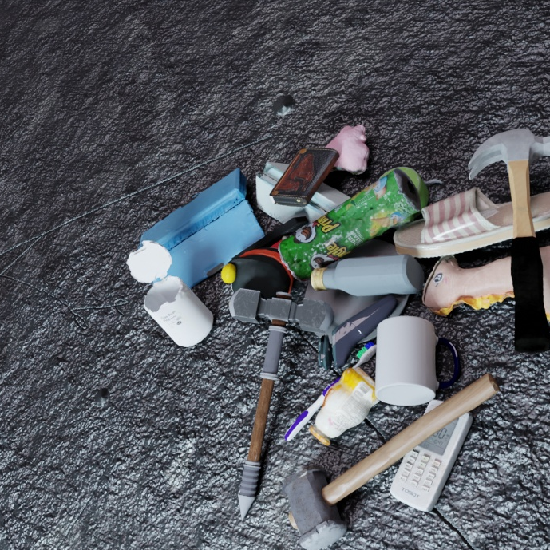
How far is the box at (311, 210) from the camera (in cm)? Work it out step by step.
Edges: (264, 164), (341, 203)
Real size parallel to the image plane ≈ 14.4 cm
Apparent size = sqrt((341 - 264)^2 + (203 - 164)^2) = 86 px
Focal length ≈ 730 px
Distance from the camera = focal length * real size / apparent size = 730 * 14.4 / 86 = 122.2 cm
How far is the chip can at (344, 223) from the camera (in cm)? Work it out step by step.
Edges: (287, 267), (423, 181)
Real size parallel to the image plane ≈ 24.0 cm
Apparent size = sqrt((423 - 287)^2 + (267 - 181)^2) = 161 px
Distance from the camera = focal length * real size / apparent size = 730 * 24.0 / 161 = 108.8 cm
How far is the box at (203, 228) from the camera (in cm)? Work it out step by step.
Edges: (137, 280), (248, 202)
Real size parallel to the image plane ≈ 24.0 cm
Apparent size = sqrt((248 - 137)^2 + (280 - 202)^2) = 136 px
Distance from the camera = focal length * real size / apparent size = 730 * 24.0 / 136 = 128.8 cm
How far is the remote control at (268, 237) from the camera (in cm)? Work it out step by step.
Edges: (235, 257), (304, 215)
Real size parallel to the image plane ≈ 13.1 cm
Apparent size = sqrt((304 - 235)^2 + (257 - 215)^2) = 81 px
Distance from the camera = focal length * real size / apparent size = 730 * 13.1 / 81 = 118.1 cm
